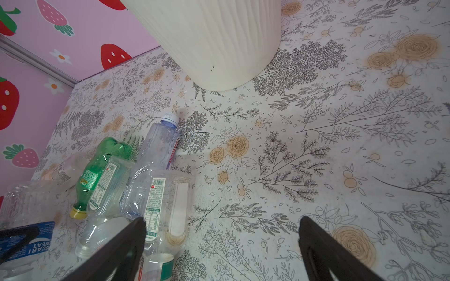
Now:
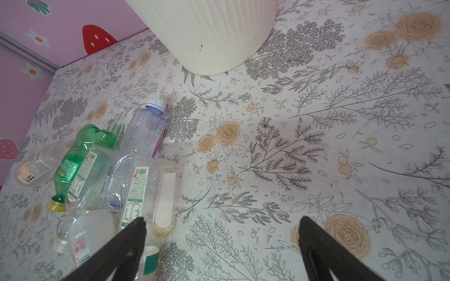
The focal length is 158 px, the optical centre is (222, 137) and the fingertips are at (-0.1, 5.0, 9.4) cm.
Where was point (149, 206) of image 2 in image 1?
[165, 215]
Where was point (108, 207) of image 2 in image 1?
[126, 215]
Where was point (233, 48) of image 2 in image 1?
[242, 68]
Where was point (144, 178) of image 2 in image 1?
[161, 189]
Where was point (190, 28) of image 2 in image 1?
[203, 52]
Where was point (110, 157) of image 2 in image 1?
[128, 168]
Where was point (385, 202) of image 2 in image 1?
[389, 215]
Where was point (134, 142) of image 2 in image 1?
[150, 154]
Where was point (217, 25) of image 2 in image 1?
[228, 49]
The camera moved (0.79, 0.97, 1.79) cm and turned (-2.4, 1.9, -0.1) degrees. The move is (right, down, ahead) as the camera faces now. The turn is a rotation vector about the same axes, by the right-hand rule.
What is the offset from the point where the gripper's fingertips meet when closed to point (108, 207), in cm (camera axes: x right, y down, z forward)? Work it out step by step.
Same point in image 1: (126, 215)
Lens distortion: small
Corrected for the turn = (126, 215) rotated by (2.4, -1.9, 0.1) degrees = (121, 208)
Parallax in x = 121 − 108 = 13 px
Pixels from centre = 121 − 222 = -101 px
Depth = (focal length × move right − pixels from centre × move ahead) ÷ parallax = (158 × 0.79 − (-101) × 1.79) ÷ 13 = (124.82 − (-180.79)) ÷ 13 = 305.61 ÷ 13 = 23.5 cm
Right of the camera ≈ -17.0 cm
Down from the camera ≈ 9.8 cm
From the fingertips = (right, down, depth) − fingertips = (-17.0, 9.8, 23.5) − (-0.1, 5.0, 9.4) = (-16.9, 4.8, 14.1) cm
Would the fingertips close on that exact spot? no
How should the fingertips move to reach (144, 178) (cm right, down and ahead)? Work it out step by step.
Same point in image 1: (161, 189)
Lens distortion: small
Corrected for the turn = (161, 189) rotated by (2.4, -1.9, 0.1) degrees = (156, 182)
Parallax in x = 156 − 144 = 12 px
Pixels from centre = 156 − 222 = -66 px
Depth = (focal length × move right − pixels from centre × move ahead) ÷ parallax = (158 × 0.79 − (-66) × 1.79) ÷ 12 = (124.82 − (-118.14)) ÷ 12 = 242.96 ÷ 12 = 20.2 cm
Right of the camera ≈ -9.9 cm
Down from the camera ≈ 5.0 cm
From the fingertips = (right, down, depth) − fingertips = (-9.9, 5.0, 20.2) − (-0.1, 5.0, 9.4) = (-9.8, 0.0, 10.8) cm
Would the fingertips close on that exact spot? no
